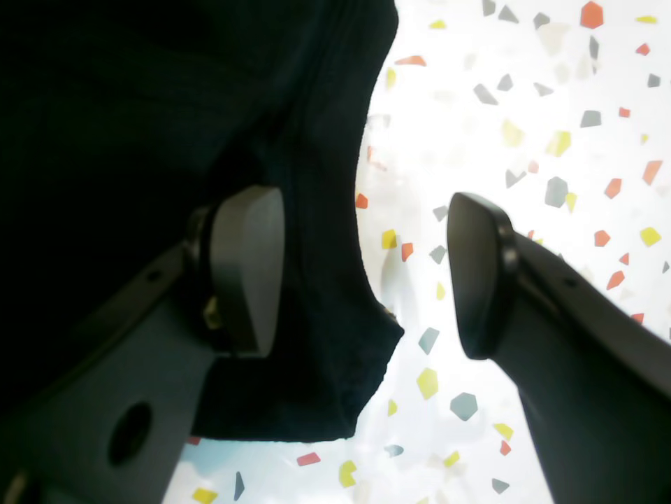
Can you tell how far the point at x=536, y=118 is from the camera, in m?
0.170
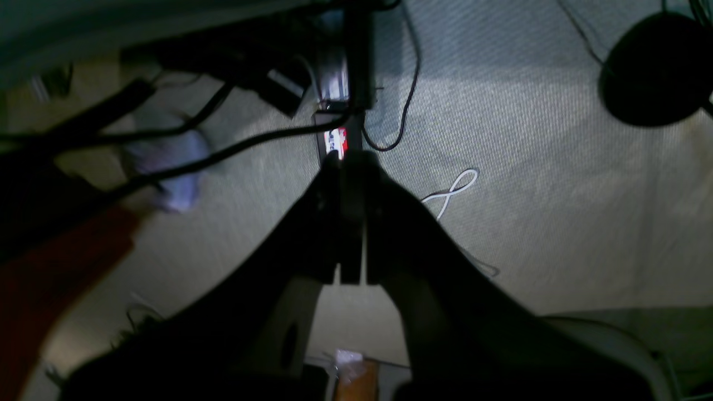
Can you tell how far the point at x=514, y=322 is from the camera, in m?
0.054
